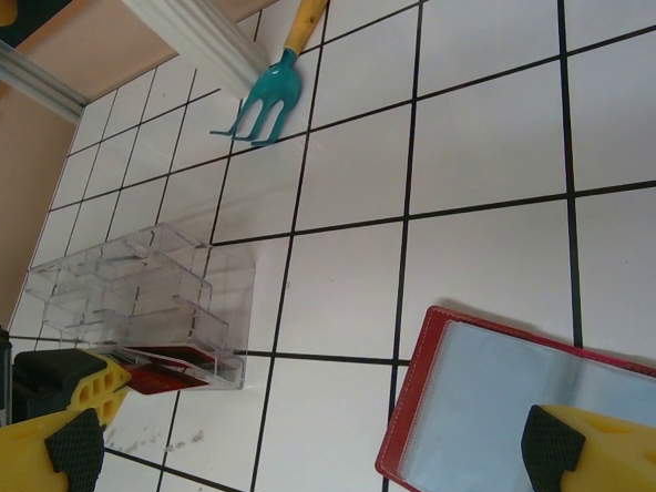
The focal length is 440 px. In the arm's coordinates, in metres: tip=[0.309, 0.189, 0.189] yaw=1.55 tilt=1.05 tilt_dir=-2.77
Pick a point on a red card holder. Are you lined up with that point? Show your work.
Red card holder: pixel (440, 316)
Spot straight below the gripper: (502, 461)
Gap right in the image: about -0.019 m
Gap up in the image: about 0.082 m
Image right, in the arm's axes = (cos(yaw), sin(yaw)) = (cos(1.55), sin(1.55)) = (0.021, 1.000)
Image up, in the arm's axes = (-sin(yaw), cos(yaw)) = (-1.000, 0.021)
Move = gap right * image right + gap up * image up = -0.019 * (0.021, 1.000) + 0.082 * (-1.000, 0.021) = (-0.082, -0.017) m
Target = tip + move = (0.309, 0.189) + (-0.082, -0.017) = (0.227, 0.172) m
Length of the move = sqrt((-0.082)^2 + (-0.017)^2) = 0.084 m
Lined up (within 0.02 m)? 0.084 >= 0.02, so no
